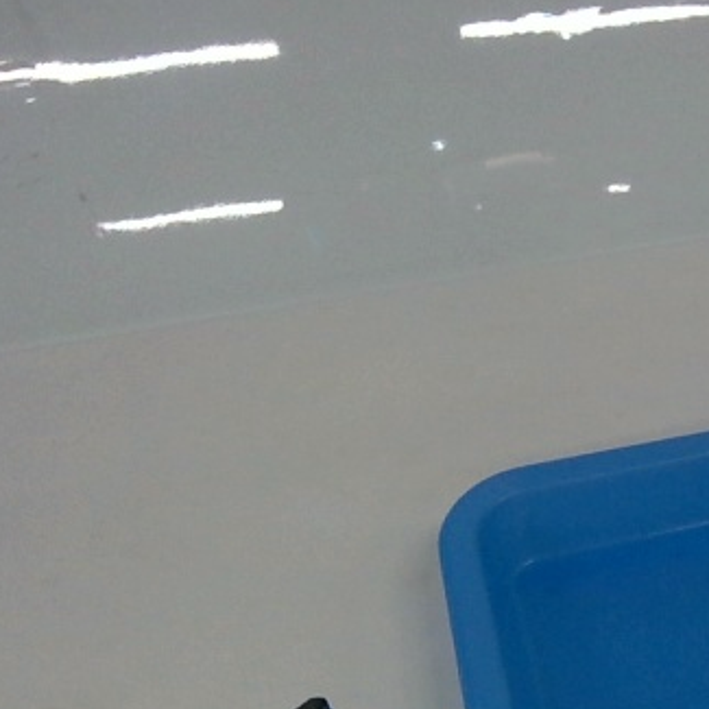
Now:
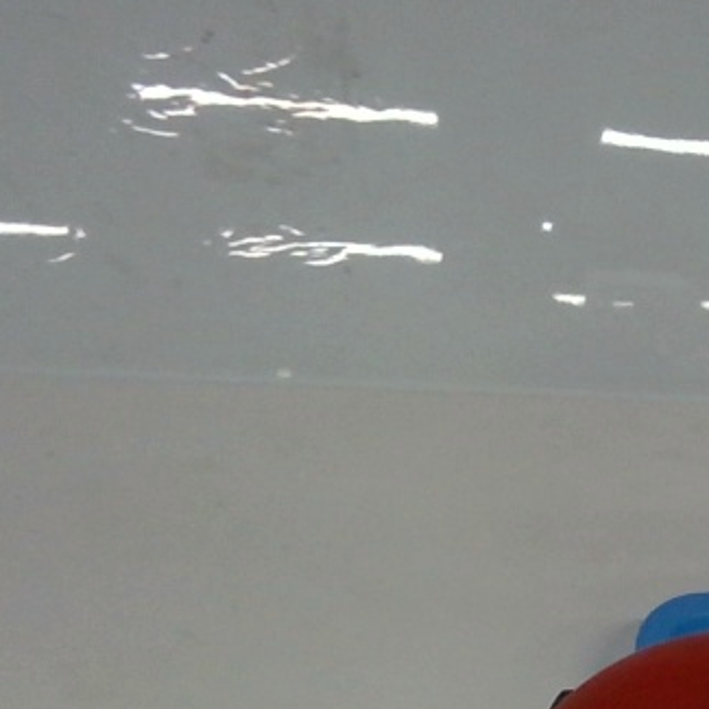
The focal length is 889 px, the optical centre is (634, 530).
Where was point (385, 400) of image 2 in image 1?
[163, 337]
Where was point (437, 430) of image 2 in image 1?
[225, 357]
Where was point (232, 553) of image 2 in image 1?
out of view
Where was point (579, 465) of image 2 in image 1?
[389, 362]
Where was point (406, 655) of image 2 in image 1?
[198, 610]
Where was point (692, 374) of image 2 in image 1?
[509, 237]
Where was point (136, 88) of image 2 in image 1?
out of view
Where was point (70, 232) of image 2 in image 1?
out of view
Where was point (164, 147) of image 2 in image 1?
out of view
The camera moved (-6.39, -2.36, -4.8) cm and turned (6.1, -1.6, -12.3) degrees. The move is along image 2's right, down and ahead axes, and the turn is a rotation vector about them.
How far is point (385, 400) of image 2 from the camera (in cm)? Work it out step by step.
Match in image 1: (163, 337)
Lens distortion: small
With the camera's turn undone = (163, 337) rotated by (-6.1, 1.6, 12.3) degrees = (244, 346)
Shift in x = 244 - 385 = -141 px
Pixels from centre = 244 - 634 = -390 px
Depth = (focal length * move right - pixels from centre * move ahead) / shift = (889 * (-6.39) - (-390) * (-4.8)) / (-141) = (-5680.71 - 1872) / (-141) = -7552.71 / (-141) = 53.6 cm
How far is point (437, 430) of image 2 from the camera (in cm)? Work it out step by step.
Match in image 1: (225, 357)
Lens distortion: small
With the camera's turn undone = (225, 357) rotated by (-6.1, 1.6, 12.3) degrees = (297, 377)
Shift in x = 297 - 437 = -140 px
Pixels from centre = 297 - 634 = -337 px
Depth = (focal length * move right - pixels from centre * move ahead) / shift = (889 * (-6.39) - (-337) * (-4.8)) / (-140) = (-5680.71 - 1617.6) / (-140) = -7298.31 / (-140) = 52.1 cm
